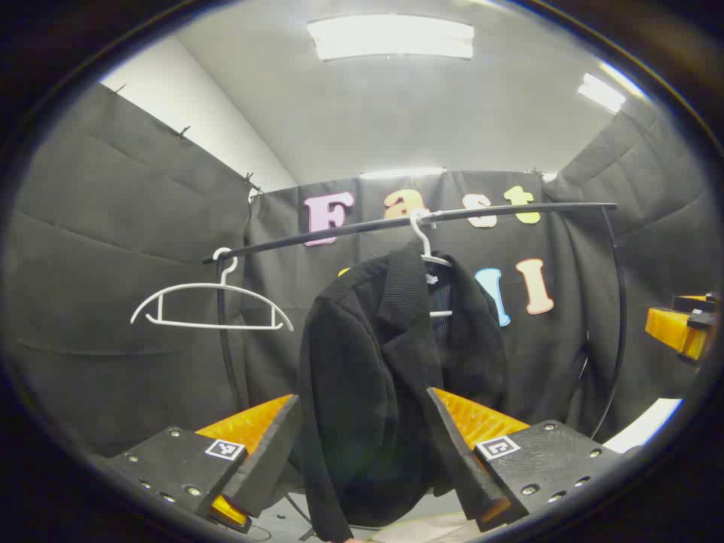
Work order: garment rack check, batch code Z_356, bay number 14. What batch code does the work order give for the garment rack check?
The batch code for the garment rack check is Z_356.
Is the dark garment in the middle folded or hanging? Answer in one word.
Hanging
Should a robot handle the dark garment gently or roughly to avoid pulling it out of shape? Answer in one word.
Gently
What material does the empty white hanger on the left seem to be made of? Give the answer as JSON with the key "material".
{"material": "plastic"}
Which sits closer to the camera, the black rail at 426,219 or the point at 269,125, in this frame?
the black rail at 426,219
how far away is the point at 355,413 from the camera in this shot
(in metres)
0.231 m
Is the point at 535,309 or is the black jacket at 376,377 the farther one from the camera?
the point at 535,309
